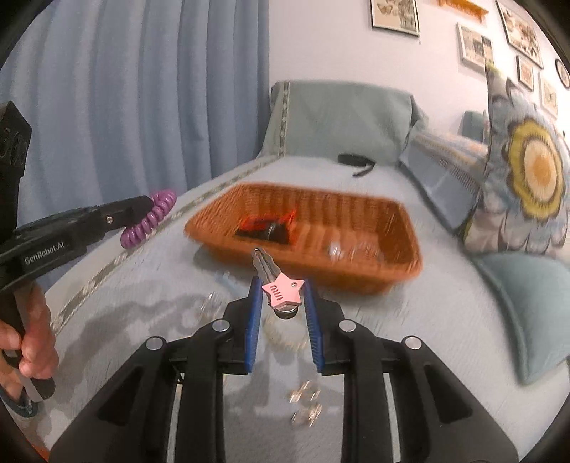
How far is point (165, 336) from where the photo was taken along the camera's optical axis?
0.618ft

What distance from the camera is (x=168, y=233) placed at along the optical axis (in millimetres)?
376

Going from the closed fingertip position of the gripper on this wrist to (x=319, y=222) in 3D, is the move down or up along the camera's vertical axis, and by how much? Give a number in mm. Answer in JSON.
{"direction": "up", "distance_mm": 52}

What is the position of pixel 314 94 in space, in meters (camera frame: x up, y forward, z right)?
(0.732, 1.008, 0.164)

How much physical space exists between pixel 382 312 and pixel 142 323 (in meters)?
0.277

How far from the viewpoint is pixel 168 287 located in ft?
0.829

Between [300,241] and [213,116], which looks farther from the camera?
[213,116]

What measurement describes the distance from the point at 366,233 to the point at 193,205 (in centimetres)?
38.5

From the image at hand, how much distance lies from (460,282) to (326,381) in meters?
0.269

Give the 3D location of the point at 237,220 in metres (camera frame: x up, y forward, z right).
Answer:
(0.017, 0.366, -0.078)

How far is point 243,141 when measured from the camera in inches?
41.41

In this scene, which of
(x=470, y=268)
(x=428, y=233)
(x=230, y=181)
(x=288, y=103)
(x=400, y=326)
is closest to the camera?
(x=400, y=326)

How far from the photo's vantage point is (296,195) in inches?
14.86

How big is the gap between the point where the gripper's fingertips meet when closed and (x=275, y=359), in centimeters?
9.4

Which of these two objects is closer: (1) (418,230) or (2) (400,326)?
(2) (400,326)

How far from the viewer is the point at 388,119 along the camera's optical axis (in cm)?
92.8

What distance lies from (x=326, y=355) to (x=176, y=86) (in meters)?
0.789

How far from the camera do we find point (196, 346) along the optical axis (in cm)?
6.4

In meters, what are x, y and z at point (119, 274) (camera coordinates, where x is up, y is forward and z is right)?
(-0.068, 0.268, -0.259)

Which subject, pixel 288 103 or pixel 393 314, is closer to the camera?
pixel 393 314

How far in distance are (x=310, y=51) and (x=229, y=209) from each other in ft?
4.125

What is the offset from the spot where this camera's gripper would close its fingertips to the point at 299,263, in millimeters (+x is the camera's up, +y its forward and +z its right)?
(6, 80, 14)

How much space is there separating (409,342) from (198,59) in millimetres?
912

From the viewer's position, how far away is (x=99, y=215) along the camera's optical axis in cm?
9.8

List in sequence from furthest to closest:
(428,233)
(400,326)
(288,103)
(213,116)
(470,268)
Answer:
(288,103) → (213,116) → (428,233) → (470,268) → (400,326)

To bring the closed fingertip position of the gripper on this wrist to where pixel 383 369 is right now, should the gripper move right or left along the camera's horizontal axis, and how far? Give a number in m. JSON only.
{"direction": "right", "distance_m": 0.036}

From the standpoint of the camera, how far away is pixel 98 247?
0.350m
